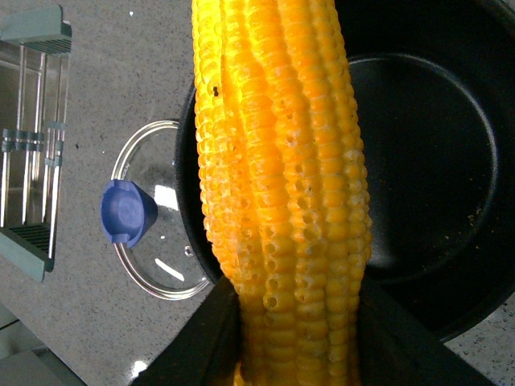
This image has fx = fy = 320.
how about the corn, up or down from the gripper's centerline in the gripper cam? Tell me briefly.
It's up.

How far must the jaws travel forward to reach the level of the lid seen at 162,263? Tell me briefly.
Close to 16.5 cm.

Operator question: is the lid seen at 162,263 to the gripper's left in this view? Yes or no?
yes

